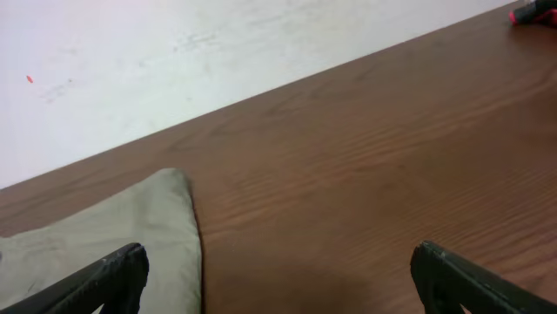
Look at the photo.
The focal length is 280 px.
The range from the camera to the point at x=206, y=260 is 301 mm.
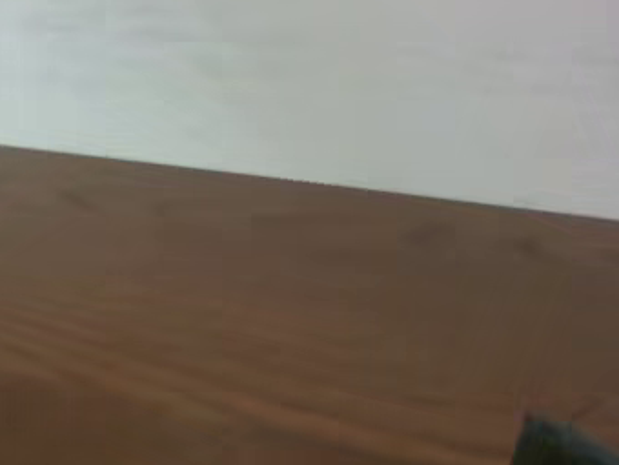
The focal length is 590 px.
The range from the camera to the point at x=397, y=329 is 410 mm.
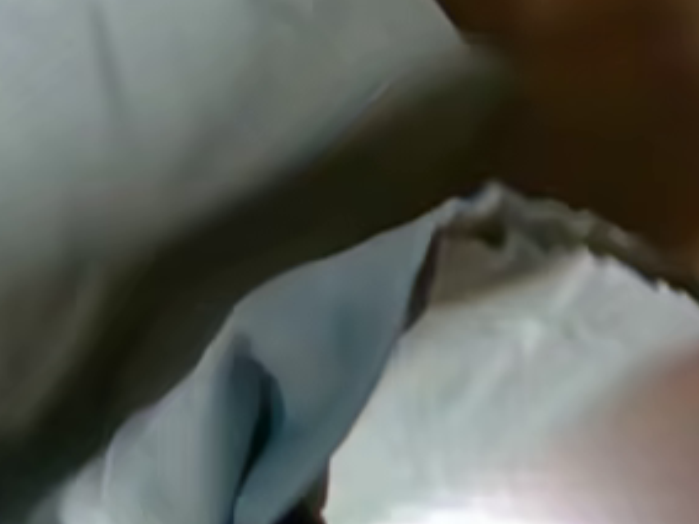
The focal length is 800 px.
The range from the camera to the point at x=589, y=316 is 283 mm.
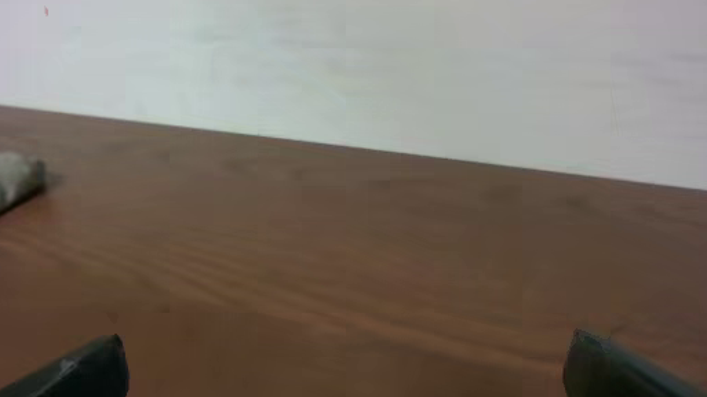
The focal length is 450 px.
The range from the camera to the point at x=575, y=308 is 354 mm.
